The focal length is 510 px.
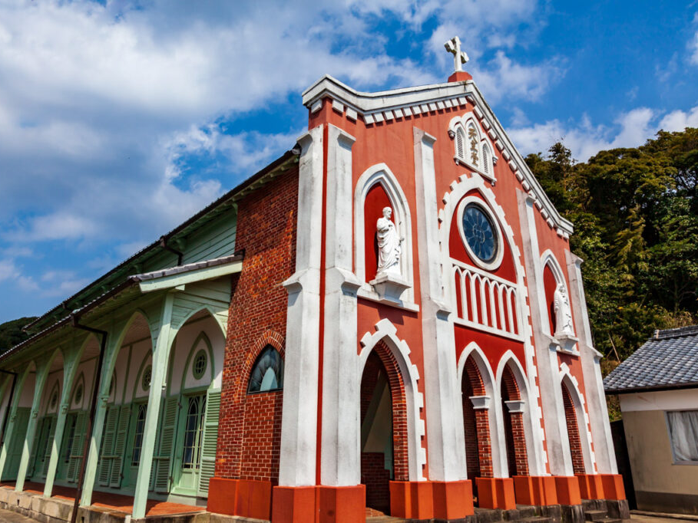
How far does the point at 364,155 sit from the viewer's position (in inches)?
407

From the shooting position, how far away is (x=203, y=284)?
10811 millimetres

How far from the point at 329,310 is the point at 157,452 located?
278 inches

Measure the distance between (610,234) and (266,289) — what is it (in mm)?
26238

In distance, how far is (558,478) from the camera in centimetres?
1253

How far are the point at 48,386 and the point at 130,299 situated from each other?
1405cm

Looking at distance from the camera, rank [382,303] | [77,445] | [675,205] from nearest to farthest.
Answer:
1. [382,303]
2. [77,445]
3. [675,205]

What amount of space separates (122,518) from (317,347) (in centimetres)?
437

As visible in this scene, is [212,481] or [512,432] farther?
[512,432]

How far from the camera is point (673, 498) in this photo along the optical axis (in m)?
14.0

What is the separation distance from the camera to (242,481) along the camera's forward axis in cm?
902

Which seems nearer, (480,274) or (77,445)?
(480,274)

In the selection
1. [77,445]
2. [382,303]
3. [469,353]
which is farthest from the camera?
[77,445]

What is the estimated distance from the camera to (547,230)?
16444 mm

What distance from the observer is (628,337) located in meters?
24.9

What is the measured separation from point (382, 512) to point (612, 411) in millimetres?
16423

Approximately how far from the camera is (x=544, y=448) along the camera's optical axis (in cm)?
1266

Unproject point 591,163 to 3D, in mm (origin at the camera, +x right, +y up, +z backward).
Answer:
(15597, 6300, -33037)

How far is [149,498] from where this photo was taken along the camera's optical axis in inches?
484

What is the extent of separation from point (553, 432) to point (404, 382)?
5.54m

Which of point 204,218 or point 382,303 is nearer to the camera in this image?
point 382,303

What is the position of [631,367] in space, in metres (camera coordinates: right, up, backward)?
(9.00, -3.38, -16.37)

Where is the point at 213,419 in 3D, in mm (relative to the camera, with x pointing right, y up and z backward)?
(-2876, -3337, -10805)
